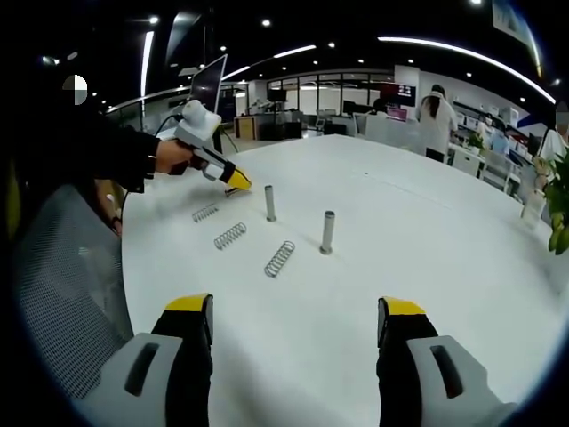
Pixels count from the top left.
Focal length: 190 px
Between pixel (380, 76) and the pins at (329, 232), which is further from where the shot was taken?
Pixel (380, 76), by depth.

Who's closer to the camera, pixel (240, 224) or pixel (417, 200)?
I'd say pixel (240, 224).

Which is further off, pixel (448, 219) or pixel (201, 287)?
The farther one is pixel (448, 219).

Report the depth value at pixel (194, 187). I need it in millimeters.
Roughly 438 mm from the viewpoint.

